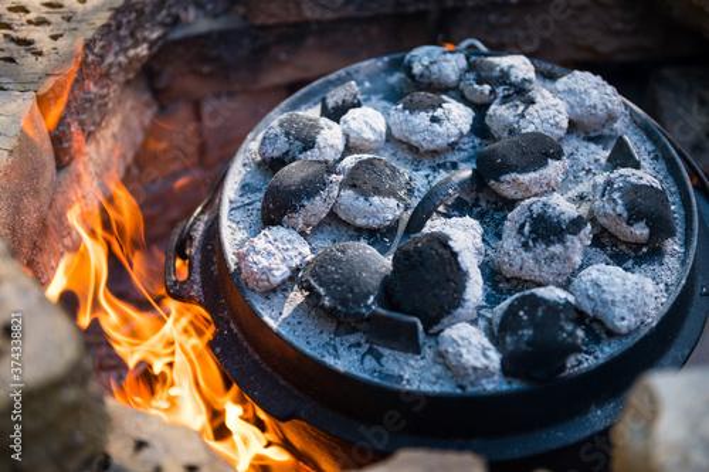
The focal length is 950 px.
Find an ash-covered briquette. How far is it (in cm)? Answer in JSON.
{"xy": [434, 281], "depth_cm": 55.9}
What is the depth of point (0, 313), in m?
0.459
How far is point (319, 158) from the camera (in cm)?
64.3
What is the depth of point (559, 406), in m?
0.551
